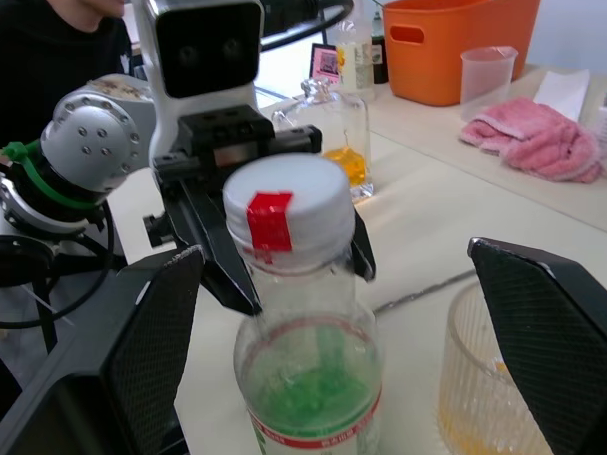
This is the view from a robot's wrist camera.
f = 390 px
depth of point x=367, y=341 14.9 cm.
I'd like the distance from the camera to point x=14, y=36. 83.1 cm.
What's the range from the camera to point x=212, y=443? 25.4 cm.
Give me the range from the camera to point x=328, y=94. 39.9 cm.
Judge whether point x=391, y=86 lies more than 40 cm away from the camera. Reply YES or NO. YES.
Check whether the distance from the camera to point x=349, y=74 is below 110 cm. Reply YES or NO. YES.
